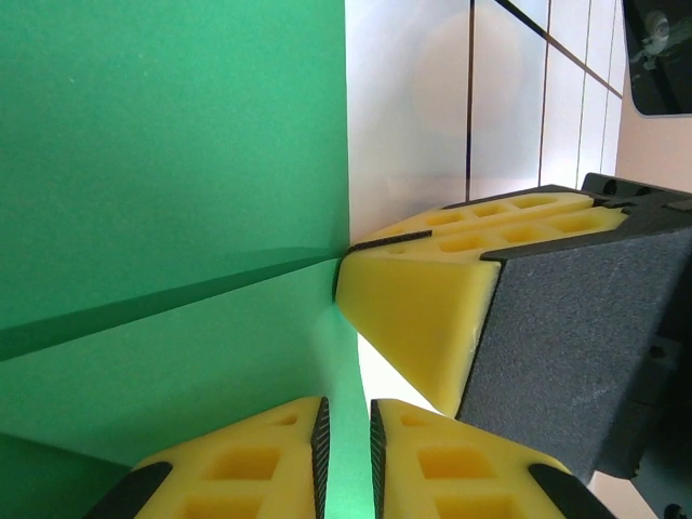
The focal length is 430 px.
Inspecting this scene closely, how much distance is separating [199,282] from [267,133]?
33 millimetres

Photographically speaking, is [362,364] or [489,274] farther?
[362,364]

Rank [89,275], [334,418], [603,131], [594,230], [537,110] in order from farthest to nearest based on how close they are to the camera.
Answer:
[603,131], [537,110], [334,418], [594,230], [89,275]

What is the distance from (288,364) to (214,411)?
0.81 inches

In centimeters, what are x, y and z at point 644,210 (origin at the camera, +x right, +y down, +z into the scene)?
(6.5, -1.1, 9.1)

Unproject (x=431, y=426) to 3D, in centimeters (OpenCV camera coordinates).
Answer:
(1.6, 2.9, 7.6)

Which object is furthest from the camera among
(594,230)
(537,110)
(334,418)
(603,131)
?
(603,131)

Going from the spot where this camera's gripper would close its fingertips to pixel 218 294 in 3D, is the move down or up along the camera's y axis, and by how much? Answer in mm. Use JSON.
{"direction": "up", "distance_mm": 28}

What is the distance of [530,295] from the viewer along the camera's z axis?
0.079 m

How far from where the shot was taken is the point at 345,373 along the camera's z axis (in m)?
0.118

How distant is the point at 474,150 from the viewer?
0.169m

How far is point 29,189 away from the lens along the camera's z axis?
0.185 feet

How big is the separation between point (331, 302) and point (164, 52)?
0.065 m

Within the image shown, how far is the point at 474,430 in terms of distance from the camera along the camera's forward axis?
7.4 cm

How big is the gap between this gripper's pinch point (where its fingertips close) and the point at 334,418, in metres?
0.025

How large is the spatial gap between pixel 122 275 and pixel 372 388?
0.085m

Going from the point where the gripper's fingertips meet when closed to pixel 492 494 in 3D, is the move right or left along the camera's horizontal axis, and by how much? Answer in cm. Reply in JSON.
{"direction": "right", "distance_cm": 1.9}

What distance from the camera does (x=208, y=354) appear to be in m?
0.080

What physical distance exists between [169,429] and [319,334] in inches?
1.64

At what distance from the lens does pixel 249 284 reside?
0.285 ft

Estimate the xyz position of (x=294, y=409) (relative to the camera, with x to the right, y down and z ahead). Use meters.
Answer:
(-0.010, 0.029, 0.083)

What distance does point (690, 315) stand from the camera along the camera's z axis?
0.087 m

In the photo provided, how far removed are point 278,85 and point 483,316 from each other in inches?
2.44

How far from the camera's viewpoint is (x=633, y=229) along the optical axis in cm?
8.1

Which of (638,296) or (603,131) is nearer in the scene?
(638,296)

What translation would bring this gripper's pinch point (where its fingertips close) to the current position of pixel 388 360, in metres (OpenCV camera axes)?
(0.009, -0.012, 0.003)

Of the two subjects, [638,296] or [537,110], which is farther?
[537,110]
